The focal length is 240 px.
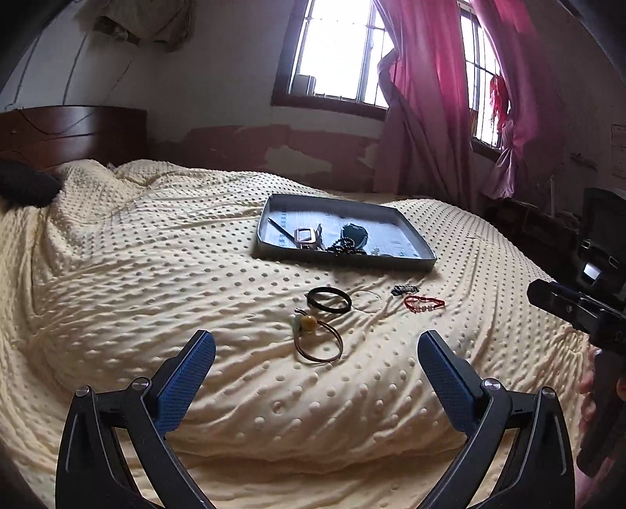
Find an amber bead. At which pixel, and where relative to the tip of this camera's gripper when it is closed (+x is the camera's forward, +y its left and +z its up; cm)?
[308, 323], offset (12.4, 0.6, -2.9)

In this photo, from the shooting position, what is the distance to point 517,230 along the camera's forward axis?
97.1 cm

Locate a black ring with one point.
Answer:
(329, 300)

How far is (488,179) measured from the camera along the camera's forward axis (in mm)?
1175

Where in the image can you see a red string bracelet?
[425, 304]

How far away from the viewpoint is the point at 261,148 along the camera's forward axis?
1.227 metres

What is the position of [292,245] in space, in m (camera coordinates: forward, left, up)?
(0.456, 0.043, 0.034)

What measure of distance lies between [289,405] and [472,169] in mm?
1370

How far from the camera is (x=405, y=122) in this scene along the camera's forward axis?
109.6cm

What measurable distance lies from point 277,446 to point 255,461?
0.105 feet

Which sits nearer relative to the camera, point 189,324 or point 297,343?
point 189,324

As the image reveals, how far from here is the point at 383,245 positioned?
0.514 m

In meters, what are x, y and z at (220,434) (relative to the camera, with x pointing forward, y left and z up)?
(0.151, 0.078, -0.142)

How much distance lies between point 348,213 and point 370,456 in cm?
55.0

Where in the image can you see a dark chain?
(405,290)

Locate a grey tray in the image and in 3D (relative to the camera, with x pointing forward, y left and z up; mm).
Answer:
(385, 230), at (582, -177, 85)

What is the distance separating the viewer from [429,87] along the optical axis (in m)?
0.934

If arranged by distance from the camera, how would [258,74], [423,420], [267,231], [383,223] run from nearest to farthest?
1. [423,420]
2. [267,231]
3. [383,223]
4. [258,74]

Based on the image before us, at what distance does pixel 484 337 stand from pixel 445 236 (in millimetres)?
380

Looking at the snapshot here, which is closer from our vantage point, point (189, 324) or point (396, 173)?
point (189, 324)

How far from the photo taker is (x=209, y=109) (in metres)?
1.120

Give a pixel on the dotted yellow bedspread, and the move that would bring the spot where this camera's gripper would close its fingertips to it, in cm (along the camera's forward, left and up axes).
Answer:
[137, 274], offset (12.2, 23.2, 2.0)

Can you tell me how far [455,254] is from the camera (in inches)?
19.99
